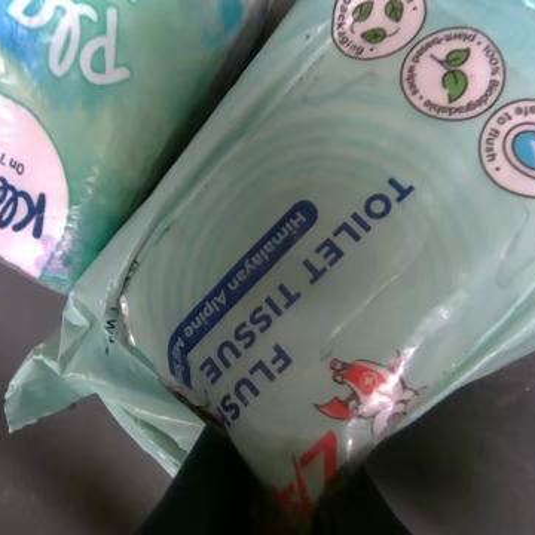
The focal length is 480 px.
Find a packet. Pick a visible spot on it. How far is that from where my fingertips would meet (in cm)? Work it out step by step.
Where the fingertips would meet: at (268, 439), depth ≈ 9.5 cm
Packet: at (458, 171), depth ≈ 7.4 cm
Ahead = object depth - fingertip depth = 7.4 - 9.5 = -2.1 cm
Right of the fingertips ≈ 2.9 cm
Down from the fingertips ≈ -4.8 cm
Straight-line distance = sqrt(ahead^2 + right^2 + down^2) = sqrt((-2.1)^2 + 2.9^2 + (-4.8)^2) = 6.0 cm
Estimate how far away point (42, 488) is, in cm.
12.2
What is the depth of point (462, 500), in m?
0.099
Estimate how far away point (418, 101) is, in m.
0.075
